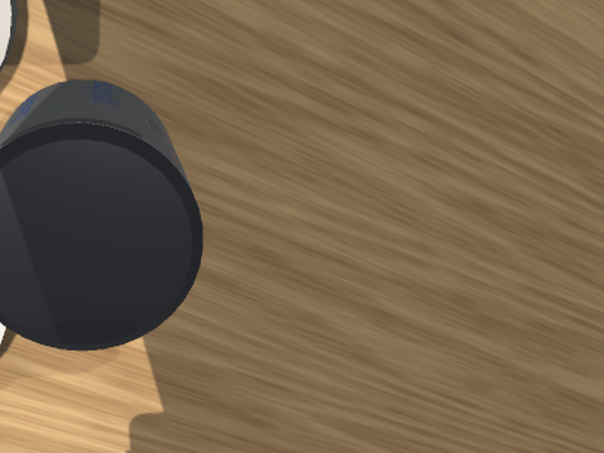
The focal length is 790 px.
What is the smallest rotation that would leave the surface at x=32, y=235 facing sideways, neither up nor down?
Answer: 90 degrees
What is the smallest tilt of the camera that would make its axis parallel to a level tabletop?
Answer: 68 degrees
